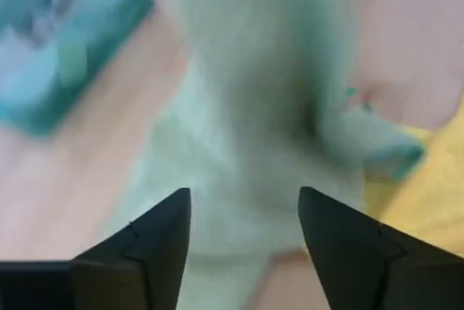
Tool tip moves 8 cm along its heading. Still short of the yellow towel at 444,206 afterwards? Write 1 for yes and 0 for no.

0

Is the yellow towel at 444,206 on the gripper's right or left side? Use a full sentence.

Relative to the gripper, the yellow towel at 444,206 is on the right.

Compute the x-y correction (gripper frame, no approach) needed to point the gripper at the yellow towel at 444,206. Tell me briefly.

It's 10.8 cm to the right and 2.3 cm down.

